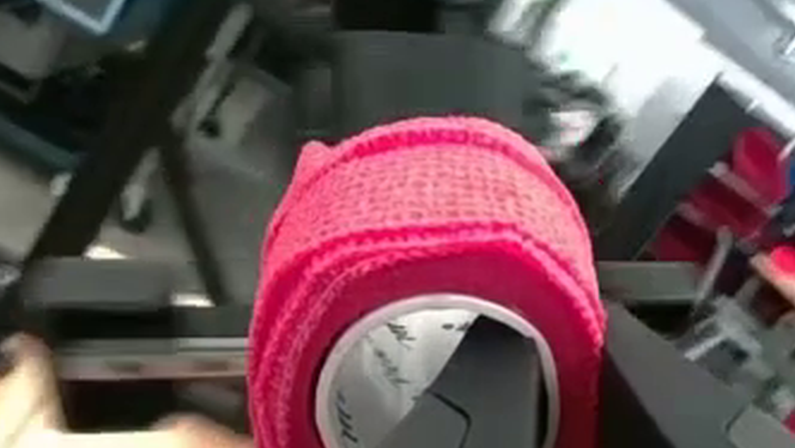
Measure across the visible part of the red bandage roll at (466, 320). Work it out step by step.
Physical size ≈ 4.3 cm
Edge pixels: (256, 302), (602, 332)
Apparent size = √((602 − 256)² + (332 − 302)²) = 347 px
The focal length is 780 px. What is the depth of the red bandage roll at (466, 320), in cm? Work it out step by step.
Depth = focal length × physical size ÷ apparent size = 780 × 4.3 ÷ 347 = 9.7 cm
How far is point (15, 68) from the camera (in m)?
2.369
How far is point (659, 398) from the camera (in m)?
0.075
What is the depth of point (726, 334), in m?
3.728
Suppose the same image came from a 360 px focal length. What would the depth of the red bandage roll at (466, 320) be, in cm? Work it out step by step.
Depth = focal length × physical size ÷ apparent size = 360 × 4.3 ÷ 347 = 4.5 cm
